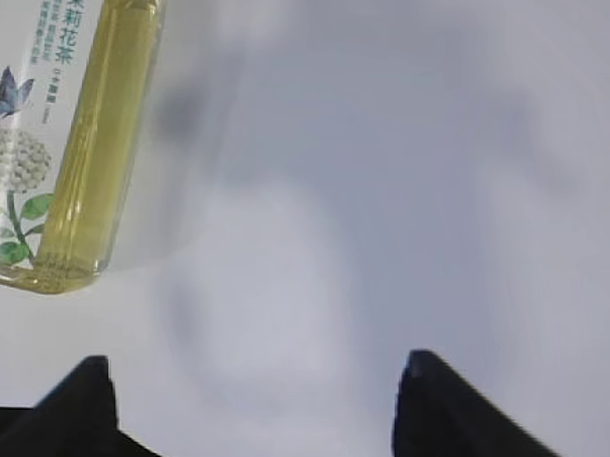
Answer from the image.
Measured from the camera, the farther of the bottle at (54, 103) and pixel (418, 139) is pixel (418, 139).
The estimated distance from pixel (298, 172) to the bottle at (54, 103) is 4.4 inches.
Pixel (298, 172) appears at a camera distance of 12.4 inches.
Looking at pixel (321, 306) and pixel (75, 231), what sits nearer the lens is pixel (75, 231).
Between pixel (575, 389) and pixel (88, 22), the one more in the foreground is pixel (88, 22).
